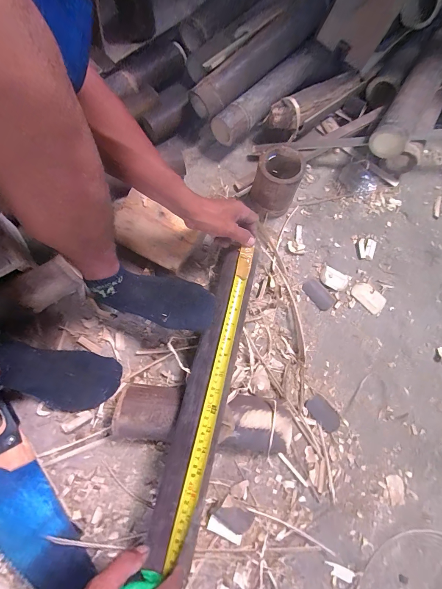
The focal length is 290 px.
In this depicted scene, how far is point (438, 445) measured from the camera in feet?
1.754

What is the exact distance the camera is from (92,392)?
498mm

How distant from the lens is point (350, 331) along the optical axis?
573 millimetres

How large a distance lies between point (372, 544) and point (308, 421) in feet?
0.655

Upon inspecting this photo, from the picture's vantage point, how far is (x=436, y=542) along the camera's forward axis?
1.622ft

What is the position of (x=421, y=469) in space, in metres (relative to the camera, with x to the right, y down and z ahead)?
(0.344, 0.299, 0.522)

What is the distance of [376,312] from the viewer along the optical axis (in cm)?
58.3

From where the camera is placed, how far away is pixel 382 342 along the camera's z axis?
571 millimetres

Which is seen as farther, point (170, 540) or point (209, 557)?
point (209, 557)

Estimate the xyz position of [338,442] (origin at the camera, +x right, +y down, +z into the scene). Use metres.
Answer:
(0.205, 0.255, 0.523)

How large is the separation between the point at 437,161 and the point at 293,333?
0.558 m

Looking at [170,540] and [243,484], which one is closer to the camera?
[170,540]

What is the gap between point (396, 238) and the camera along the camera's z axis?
0.624 m

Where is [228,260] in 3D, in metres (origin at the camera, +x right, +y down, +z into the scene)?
(0.014, -0.064, 0.522)

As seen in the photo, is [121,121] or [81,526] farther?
[81,526]

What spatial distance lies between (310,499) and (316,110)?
0.755 meters

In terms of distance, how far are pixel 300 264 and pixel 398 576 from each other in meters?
0.528

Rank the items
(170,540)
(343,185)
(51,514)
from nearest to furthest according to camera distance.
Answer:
(170,540)
(51,514)
(343,185)

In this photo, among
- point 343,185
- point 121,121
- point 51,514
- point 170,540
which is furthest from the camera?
point 343,185

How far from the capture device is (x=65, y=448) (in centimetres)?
49.7

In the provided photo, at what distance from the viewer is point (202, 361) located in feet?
1.489

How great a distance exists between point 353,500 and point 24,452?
1.781 feet

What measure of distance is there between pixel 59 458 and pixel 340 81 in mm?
953
